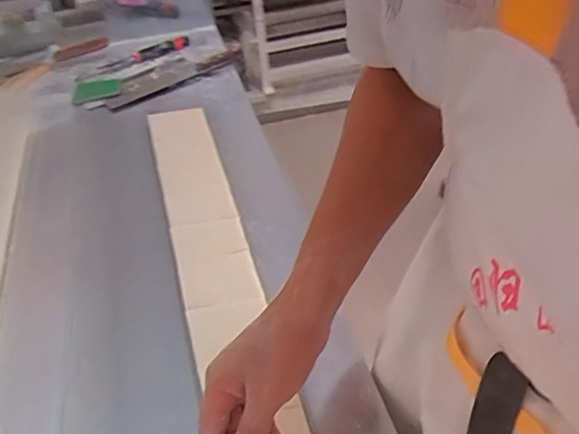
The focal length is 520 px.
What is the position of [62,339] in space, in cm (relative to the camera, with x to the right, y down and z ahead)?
(-30.8, 16.7, 70.2)

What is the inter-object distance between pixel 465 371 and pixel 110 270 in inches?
23.16

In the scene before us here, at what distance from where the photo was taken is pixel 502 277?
34.0cm

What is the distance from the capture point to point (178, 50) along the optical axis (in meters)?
1.260

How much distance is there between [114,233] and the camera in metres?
0.863

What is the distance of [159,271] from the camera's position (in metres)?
0.851

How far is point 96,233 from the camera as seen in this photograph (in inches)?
33.36

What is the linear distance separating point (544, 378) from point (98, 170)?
798 millimetres

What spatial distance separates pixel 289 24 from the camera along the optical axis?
261.8 cm

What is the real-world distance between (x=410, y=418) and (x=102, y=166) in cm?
66.8

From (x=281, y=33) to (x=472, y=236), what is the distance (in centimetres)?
239.8

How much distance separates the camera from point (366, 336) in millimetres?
764

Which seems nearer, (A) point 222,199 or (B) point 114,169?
(A) point 222,199

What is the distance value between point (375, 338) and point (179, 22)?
100.4 centimetres

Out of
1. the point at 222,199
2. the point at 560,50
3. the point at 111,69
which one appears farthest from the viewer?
the point at 111,69

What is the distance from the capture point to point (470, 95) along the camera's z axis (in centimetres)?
23.8

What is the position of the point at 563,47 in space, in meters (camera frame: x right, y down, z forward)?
(0.097, -0.060, 0.183)

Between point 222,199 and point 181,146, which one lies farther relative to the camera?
point 181,146

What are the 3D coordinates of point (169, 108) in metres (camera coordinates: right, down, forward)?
(-0.253, -0.227, 1.082)

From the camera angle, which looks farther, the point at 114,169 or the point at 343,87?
the point at 343,87

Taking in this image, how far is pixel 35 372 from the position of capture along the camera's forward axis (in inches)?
25.67

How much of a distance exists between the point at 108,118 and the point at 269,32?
162.9cm

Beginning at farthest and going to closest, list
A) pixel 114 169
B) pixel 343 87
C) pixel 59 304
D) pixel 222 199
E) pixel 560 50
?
pixel 343 87
pixel 114 169
pixel 222 199
pixel 59 304
pixel 560 50
